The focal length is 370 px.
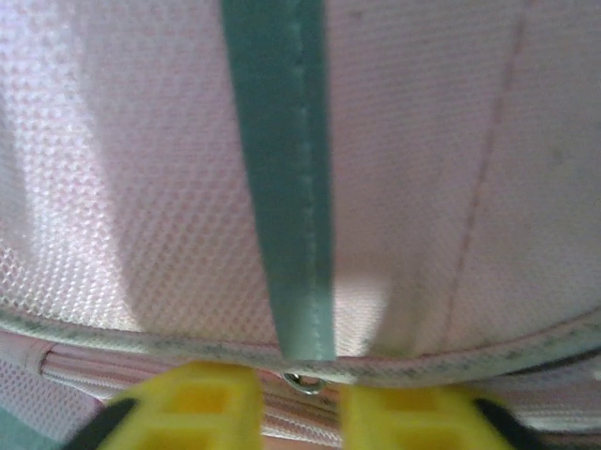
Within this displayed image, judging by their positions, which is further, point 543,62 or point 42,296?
point 42,296

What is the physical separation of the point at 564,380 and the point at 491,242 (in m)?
0.04

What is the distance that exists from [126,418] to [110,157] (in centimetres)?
4.4

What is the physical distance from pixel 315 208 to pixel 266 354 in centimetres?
3.4

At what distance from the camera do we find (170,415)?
0.206 feet

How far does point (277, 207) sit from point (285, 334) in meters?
0.03

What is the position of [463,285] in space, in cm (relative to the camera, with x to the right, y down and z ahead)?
(2.9, 1.2, 6.7)

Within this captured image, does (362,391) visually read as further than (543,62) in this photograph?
Yes

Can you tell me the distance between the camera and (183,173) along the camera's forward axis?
61 mm

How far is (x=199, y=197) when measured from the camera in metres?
0.06

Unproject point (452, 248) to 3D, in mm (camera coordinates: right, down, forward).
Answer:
(26, 5, 65)

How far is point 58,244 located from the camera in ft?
0.23

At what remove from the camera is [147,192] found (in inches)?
2.48

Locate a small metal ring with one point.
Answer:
(305, 381)

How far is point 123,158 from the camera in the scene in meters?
0.06

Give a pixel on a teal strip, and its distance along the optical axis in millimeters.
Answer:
(283, 187), 60 millimeters

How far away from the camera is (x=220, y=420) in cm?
6.2

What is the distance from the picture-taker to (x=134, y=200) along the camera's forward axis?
0.209 feet

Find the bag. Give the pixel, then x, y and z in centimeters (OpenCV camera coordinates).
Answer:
(142, 169), at (-2.7, -0.9, 6.2)
